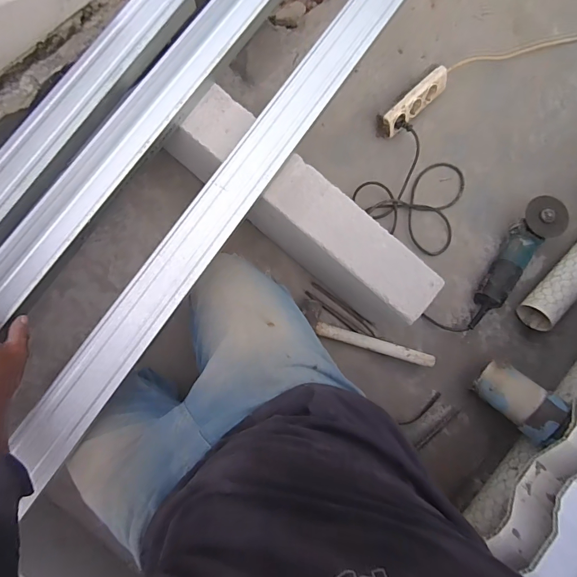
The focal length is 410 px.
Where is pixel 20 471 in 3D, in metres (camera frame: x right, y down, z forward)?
(-0.302, 0.207, 0.457)

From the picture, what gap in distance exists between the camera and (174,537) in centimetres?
37.2

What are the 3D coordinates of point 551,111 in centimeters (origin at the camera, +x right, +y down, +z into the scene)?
(64.8, -43.6, 99.7)

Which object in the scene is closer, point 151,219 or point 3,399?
point 3,399

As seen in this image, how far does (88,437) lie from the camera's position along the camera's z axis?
23.60 inches

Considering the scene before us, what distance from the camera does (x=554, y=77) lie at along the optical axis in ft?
3.315

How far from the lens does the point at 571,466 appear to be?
0.539 metres

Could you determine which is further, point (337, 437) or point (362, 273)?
point (362, 273)

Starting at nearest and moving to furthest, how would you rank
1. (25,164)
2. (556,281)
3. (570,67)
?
(25,164)
(556,281)
(570,67)

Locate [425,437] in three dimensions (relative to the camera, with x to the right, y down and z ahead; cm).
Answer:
(28.4, 30.8, 83.9)

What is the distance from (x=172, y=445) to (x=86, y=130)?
1.596ft

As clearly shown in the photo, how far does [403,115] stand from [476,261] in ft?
1.199

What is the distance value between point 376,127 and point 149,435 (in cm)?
77.5

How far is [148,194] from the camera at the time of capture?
83.7 cm

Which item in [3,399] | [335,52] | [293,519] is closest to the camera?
[293,519]

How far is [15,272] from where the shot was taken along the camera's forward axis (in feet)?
1.929

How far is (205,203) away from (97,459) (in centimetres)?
40.5

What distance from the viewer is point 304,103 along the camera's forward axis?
0.655 meters

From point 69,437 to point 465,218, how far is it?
877 mm

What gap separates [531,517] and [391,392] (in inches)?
13.45

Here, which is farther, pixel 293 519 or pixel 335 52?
pixel 335 52

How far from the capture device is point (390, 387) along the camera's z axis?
85.3 centimetres

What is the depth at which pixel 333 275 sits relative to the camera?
0.874 meters
